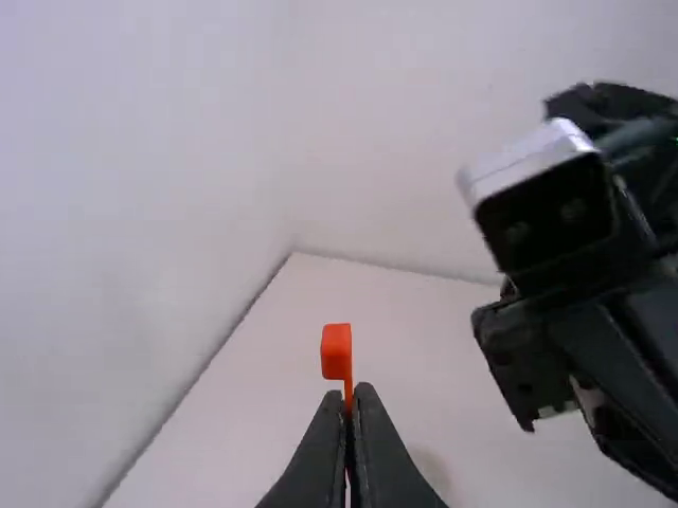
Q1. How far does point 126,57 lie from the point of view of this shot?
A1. ~17.1 inches

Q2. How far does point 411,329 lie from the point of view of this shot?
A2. ~32.2 inches

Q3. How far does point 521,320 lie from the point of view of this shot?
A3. ~6.4 inches

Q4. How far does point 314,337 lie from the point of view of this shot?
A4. ~30.4 inches

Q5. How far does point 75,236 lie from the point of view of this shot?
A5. ~15.6 inches

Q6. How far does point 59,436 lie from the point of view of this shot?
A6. ~15.9 inches

